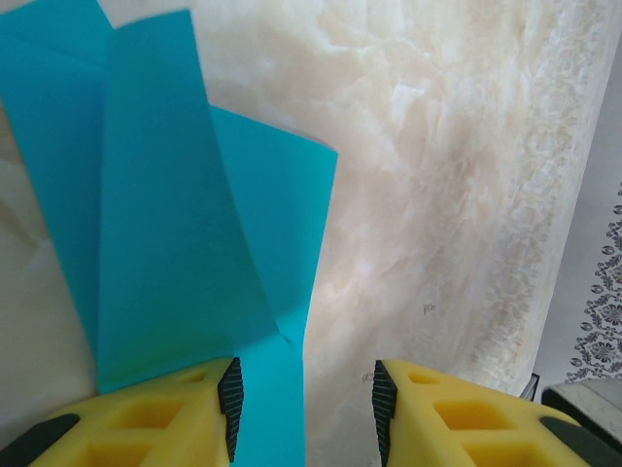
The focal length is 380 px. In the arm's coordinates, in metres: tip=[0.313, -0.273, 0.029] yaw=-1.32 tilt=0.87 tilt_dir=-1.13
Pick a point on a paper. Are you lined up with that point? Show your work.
Paper: pixel (165, 196)
Going straight down, the gripper lands at: (268, 354)
Error right in the image ~ -0.024 m
Error up in the image ~ 0.046 m
Image right, in the arm's axes = (cos(yaw), sin(yaw)) = (cos(-1.32), sin(-1.32)) = (0.248, -0.969)
Image up, in the arm's axes = (-sin(yaw), cos(yaw)) = (0.969, 0.248)
Move = error right * image right + error up * image up = -0.024 * (0.248, -0.969) + 0.046 * (0.969, 0.248) = (0.039, 0.035) m
Goal = tip + move = (0.313, -0.273) + (0.039, 0.035) = (0.352, -0.238) m
Length of the move = sqrt(0.039**2 + 0.035**2) = 0.052 m
Lined up (within 0.02 m)? 0.052 >= 0.02, so no
